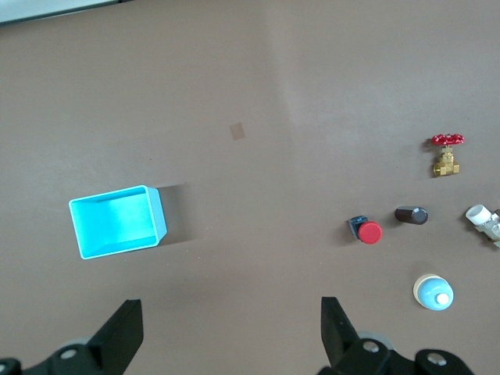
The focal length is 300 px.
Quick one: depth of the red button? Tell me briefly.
The depth at the red button is 49.9 centimetres.
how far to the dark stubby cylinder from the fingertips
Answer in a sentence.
The gap from the gripper tips to the dark stubby cylinder is around 44.9 centimetres.
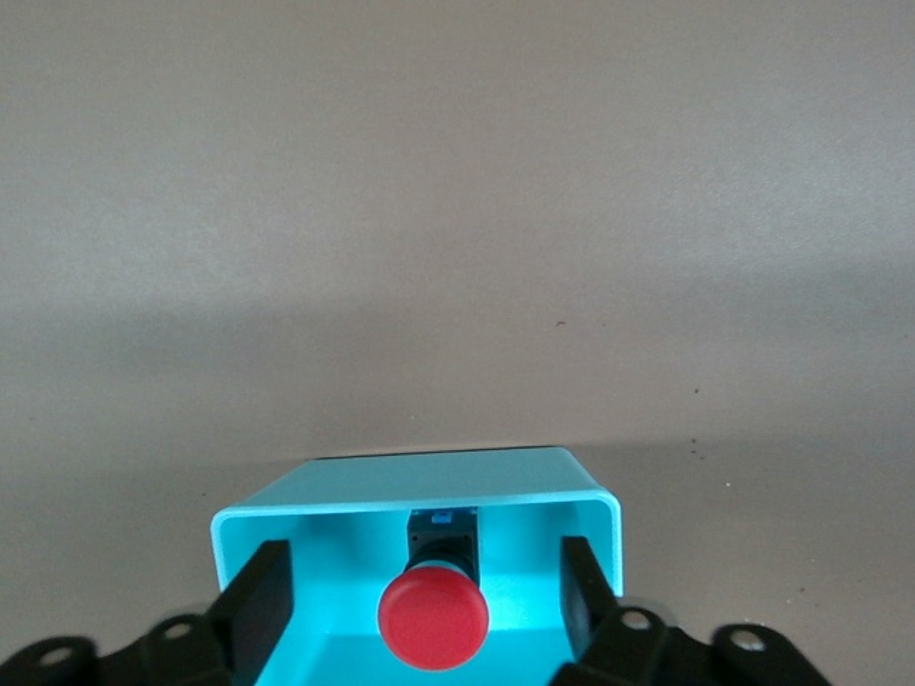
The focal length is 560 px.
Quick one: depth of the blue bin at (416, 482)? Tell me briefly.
The depth at the blue bin at (416, 482) is 21.6 centimetres.
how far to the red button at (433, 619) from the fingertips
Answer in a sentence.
The gap from the gripper tips to the red button at (433, 619) is around 3.8 centimetres.
